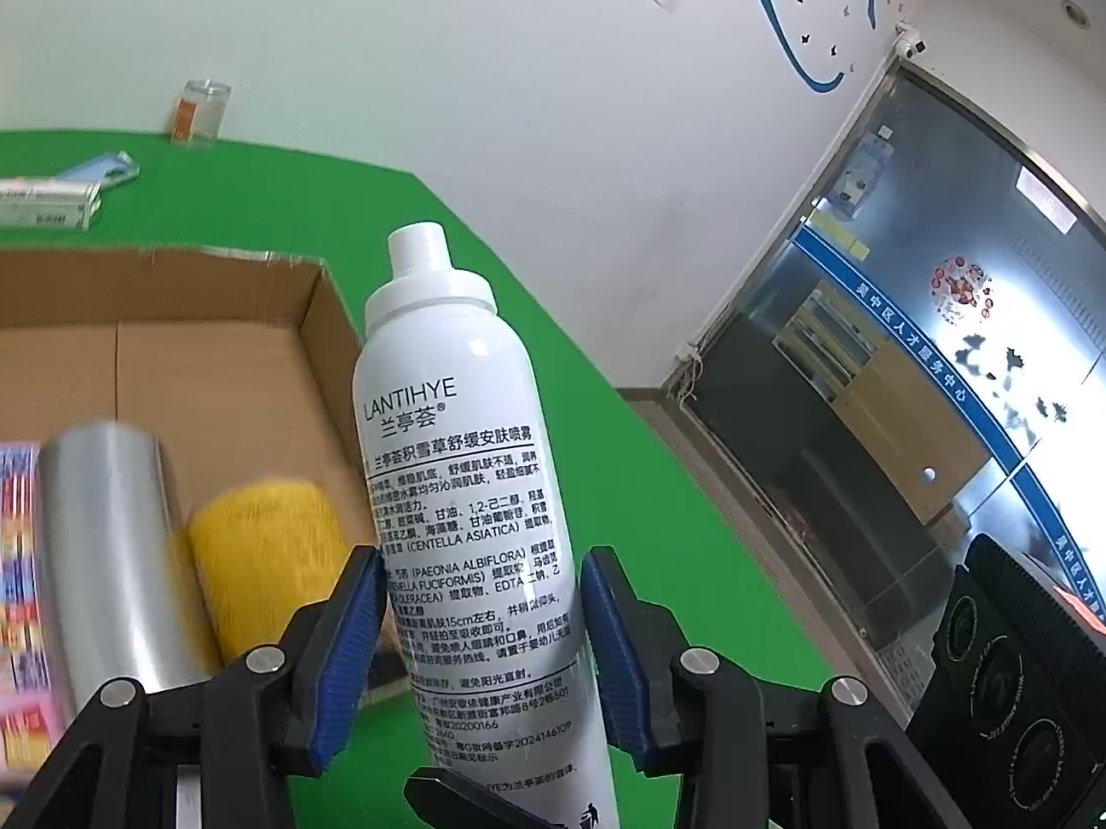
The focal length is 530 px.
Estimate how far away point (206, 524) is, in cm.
25.8
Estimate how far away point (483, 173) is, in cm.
115.6
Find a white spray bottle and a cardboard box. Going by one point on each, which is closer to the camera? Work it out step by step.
White spray bottle: pixel (478, 480), depth ~ 10.2 cm
Cardboard box: pixel (316, 309), depth ~ 46.8 cm
Compare the depths: 10.2 < 46.8
Closer to the camera: white spray bottle
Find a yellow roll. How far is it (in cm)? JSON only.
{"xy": [265, 556], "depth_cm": 24.6}
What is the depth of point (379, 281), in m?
0.67
